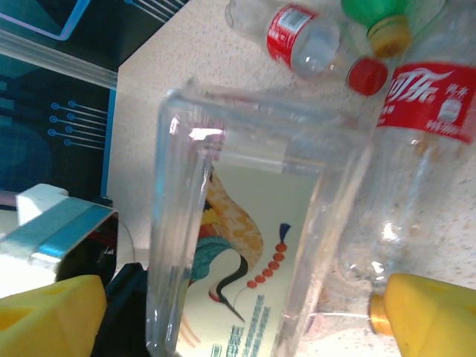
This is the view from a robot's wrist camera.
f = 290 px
With sorted(objs, key=lambda o: -o.x), would the Coca-Cola bottle @ (424, 137) appear after or before a detection at the image's centre column?
A. before
B. after
Answer: A
Suppose a pointer is wrongly resting on the Coca-Cola bottle @ (424, 137) instead of the tall bottle @ (298, 36). To fix it, should it slide left or right in the picture?
A. left
B. right
Answer: A
After releasing the green bottle @ (389, 35), which way in the camera image should the wrist move to get to the tall bottle @ (298, 36), left or right?
A. right
B. left
Answer: B
